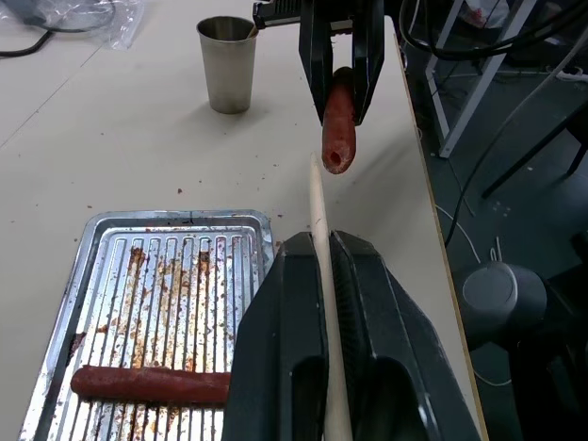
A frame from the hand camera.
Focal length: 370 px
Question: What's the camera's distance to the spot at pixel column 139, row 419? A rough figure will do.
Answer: 21 centimetres.

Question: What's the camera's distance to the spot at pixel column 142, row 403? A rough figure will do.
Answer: 21 centimetres.

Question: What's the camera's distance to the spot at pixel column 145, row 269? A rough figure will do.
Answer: 27 centimetres.

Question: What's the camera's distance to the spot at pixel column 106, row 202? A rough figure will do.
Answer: 31 centimetres.

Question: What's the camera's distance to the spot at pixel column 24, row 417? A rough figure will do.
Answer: 20 centimetres.

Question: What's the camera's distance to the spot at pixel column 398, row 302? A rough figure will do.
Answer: 7 centimetres.

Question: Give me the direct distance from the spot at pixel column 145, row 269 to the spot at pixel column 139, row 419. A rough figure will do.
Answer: 10 centimetres.

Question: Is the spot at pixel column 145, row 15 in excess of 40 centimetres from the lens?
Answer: Yes.

